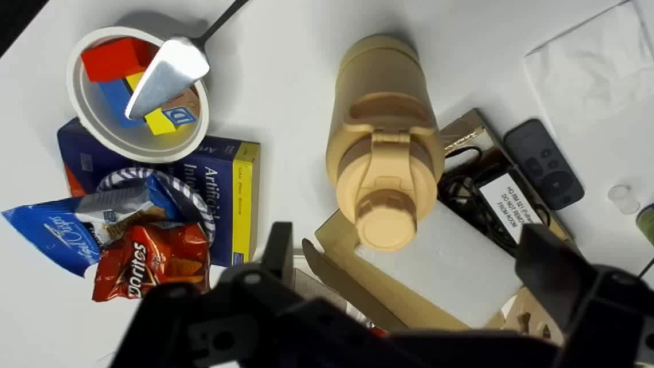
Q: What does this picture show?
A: It shows a cluttered white tabletop seen from above, with a bottle, a bowl of blocks, snack bags, a book, a remote and an open box with cables.
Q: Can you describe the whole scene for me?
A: A white surface is scattered with everyday items, with a peach-colored bottle near the middle. On the left are a white bowl of colorful blocks with a metal-bladed utensil across it, a thick book and some snack bags. On the right are an open cardboard box with cables, a dark remote and a white napkin or cloth, while black gripper parts show along the bottom edge.
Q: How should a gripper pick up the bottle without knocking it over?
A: Close the gripper gently around the sides of its body and lift it straight up.
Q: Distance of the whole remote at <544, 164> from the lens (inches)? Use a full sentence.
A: The z-distance from the camera to the whole remote at <544, 164> is 20.3 inches.
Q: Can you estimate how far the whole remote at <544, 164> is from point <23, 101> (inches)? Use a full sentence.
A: The distance of point <23, 101> from the whole remote at <544, 164> is about 25.7 inches.
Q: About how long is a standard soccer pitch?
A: A standard soccer pitch is usually about 100 to 110 meters long.
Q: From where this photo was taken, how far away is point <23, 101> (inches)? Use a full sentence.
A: The image puts point <23, 101> at a depth of 20.8 inches.
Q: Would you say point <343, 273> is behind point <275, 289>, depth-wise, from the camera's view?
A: Yes
